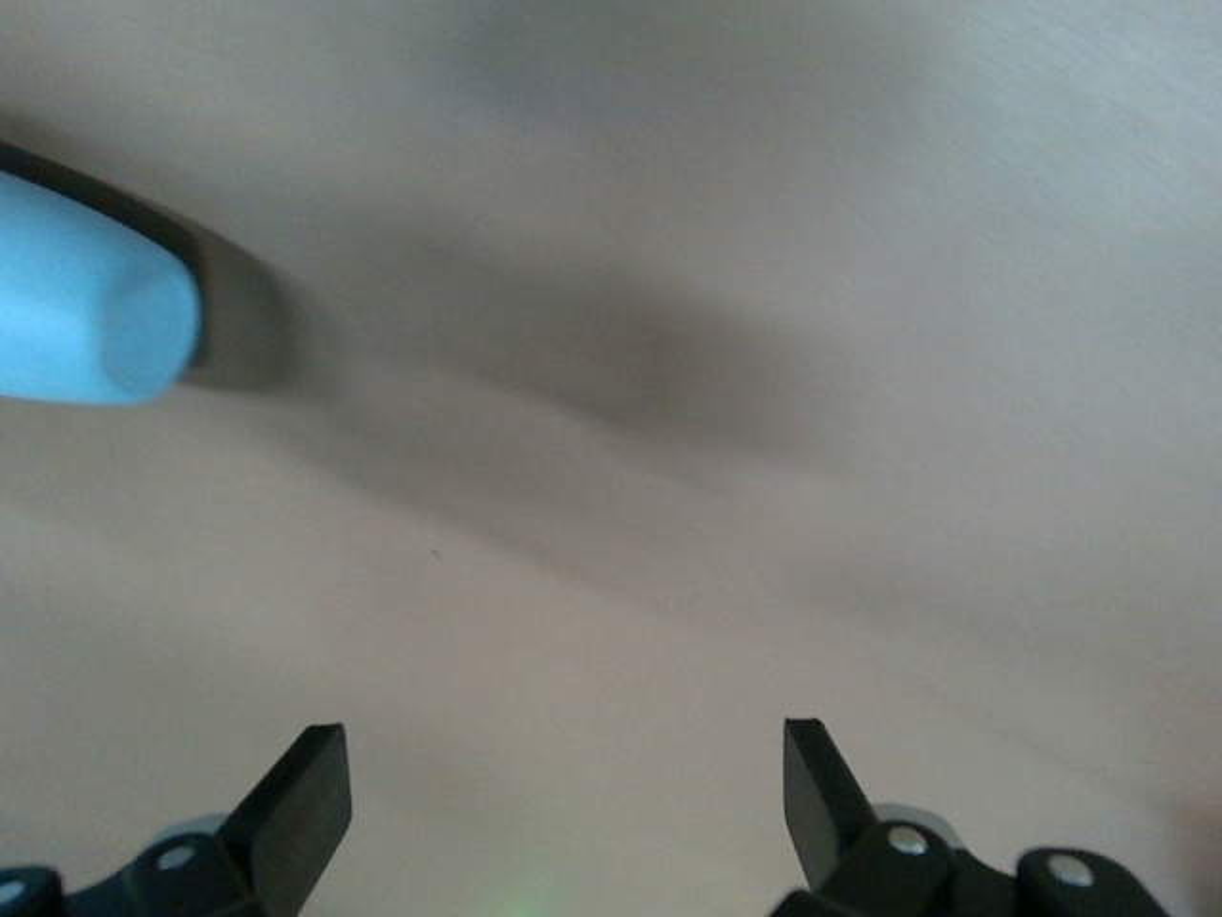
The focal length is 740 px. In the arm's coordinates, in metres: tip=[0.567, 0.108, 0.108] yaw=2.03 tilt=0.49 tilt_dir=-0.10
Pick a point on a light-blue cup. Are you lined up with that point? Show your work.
Light-blue cup: at (100, 306)
Spot straight below the gripper: (666, 482)
Gap right in the image ≈ -0.170 m
Gap up in the image ≈ 0.063 m
Image right, in the arm's axes = (cos(yaw), sin(yaw)) = (cos(2.03), sin(2.03)) = (-0.443, 0.896)
Image up, in the arm's axes = (-sin(yaw), cos(yaw)) = (-0.896, -0.443)
Move = gap right × image right + gap up × image up = -0.170 × (-0.443, 0.896) + 0.063 × (-0.896, -0.443) = (0.019, -0.180) m
Goal = tip + move = (0.567, 0.108) + (0.019, -0.180) = (0.586, -0.072) m
Length of the move = √(0.019² + (-0.180)²) = 0.181 m
Lined up (within 0.02 m)? 0.181 ≥ 0.02, so no
